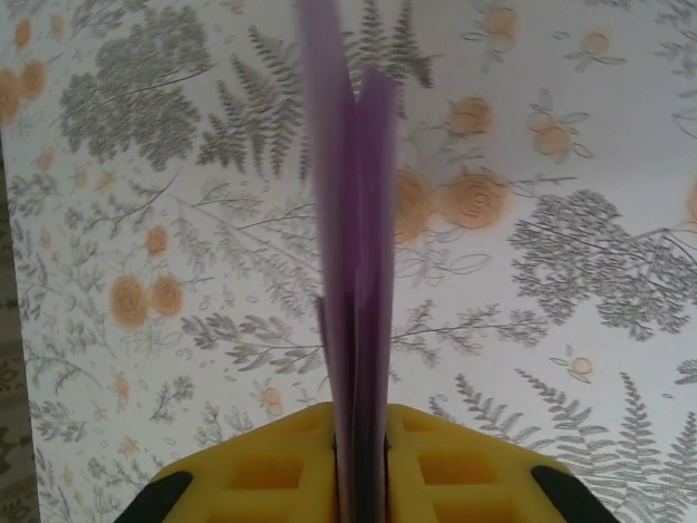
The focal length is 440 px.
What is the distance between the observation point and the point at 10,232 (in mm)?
385

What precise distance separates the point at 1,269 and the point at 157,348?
0.202 meters

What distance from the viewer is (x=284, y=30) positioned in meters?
0.249

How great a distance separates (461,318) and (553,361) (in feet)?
0.151

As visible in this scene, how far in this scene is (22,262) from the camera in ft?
1.238

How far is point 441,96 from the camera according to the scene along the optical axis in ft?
0.698

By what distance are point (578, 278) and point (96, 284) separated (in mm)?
331

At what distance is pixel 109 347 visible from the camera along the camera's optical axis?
1.097ft

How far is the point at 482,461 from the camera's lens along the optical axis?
0.228 feet

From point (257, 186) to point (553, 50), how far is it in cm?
17.1

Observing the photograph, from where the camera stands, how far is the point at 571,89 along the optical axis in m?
0.188

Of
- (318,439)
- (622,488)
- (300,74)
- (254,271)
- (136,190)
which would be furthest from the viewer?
(136,190)

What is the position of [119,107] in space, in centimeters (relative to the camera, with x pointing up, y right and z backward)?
(11.1, -16.4, -31.2)

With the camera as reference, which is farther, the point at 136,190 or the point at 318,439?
the point at 136,190

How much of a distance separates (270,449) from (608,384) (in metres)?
0.175

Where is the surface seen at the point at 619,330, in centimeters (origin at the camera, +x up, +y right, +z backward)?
(-3.0, 11.8, -18.6)

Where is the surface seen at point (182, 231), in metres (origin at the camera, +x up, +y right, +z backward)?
(0.020, -0.112, -0.293)

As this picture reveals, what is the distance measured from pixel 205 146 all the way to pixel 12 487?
402 mm

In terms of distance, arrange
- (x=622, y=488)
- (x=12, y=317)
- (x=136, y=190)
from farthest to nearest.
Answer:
1. (x=12, y=317)
2. (x=136, y=190)
3. (x=622, y=488)

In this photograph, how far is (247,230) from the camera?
0.270 metres

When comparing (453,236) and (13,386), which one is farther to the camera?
(13,386)

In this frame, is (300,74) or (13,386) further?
(13,386)

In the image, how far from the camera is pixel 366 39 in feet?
0.748
